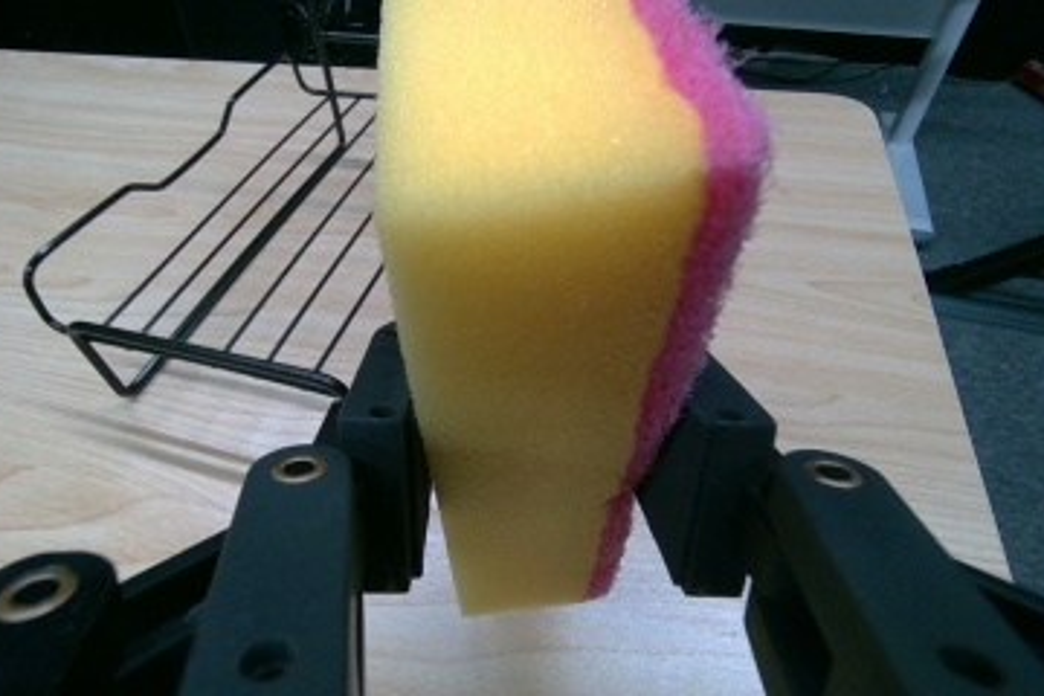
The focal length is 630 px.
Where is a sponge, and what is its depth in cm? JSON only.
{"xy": [575, 131], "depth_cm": 4.2}
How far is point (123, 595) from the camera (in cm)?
6.1
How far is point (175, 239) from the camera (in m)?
0.323
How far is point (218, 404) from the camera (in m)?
0.245
